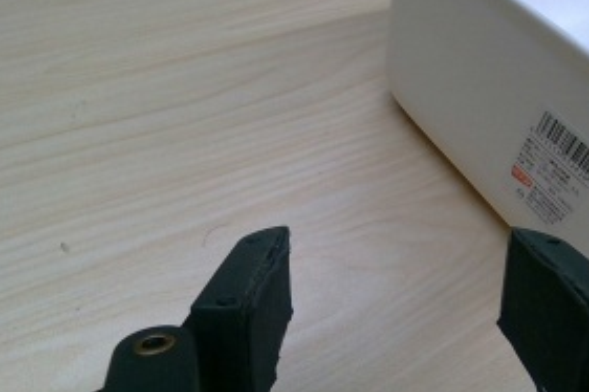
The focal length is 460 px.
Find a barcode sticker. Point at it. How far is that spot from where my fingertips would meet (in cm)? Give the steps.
Where the fingertips would meet: at (399, 271), depth ≈ 11.4 cm
Barcode sticker: at (558, 166), depth ≈ 14.6 cm
Ahead = object depth − fingertip depth = 14.6 − 11.4 = 3.2 cm
Right of the fingertips ≈ 5.4 cm
Down from the fingertips ≈ -3.2 cm
Total distance = √(ahead² + right² + down²) = √(3.2² + 5.4² + (-3.2)²) = 7.0 cm
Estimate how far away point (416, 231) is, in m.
0.192
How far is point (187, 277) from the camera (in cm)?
17.2
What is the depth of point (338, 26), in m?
0.278
